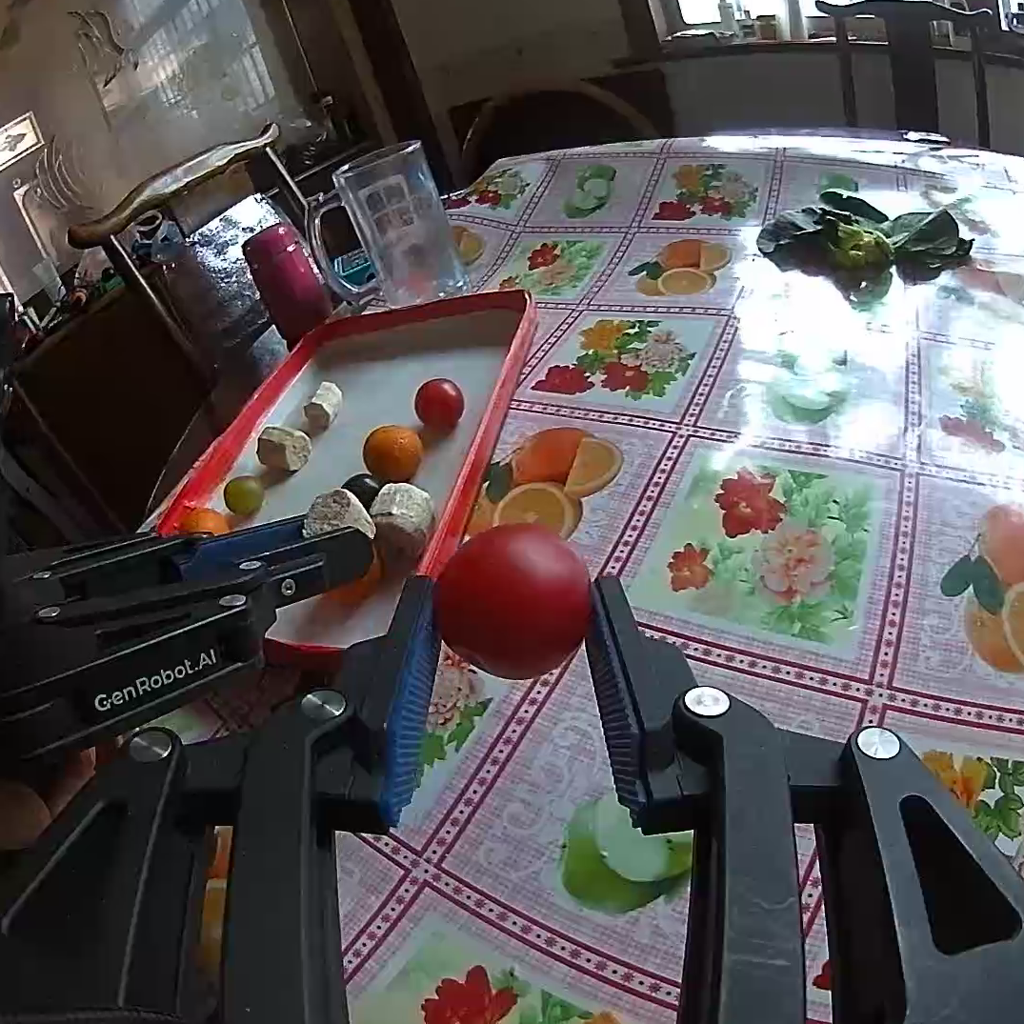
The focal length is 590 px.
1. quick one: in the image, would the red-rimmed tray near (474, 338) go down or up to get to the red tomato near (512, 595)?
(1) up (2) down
2
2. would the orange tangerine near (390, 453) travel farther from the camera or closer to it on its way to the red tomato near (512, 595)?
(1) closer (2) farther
1
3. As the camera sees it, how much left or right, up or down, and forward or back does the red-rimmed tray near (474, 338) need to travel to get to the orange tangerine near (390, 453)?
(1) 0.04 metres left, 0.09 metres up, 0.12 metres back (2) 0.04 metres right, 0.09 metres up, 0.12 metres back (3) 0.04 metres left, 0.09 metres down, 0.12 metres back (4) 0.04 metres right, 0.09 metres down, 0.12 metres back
3
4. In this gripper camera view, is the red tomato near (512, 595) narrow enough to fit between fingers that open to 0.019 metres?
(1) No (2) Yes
1
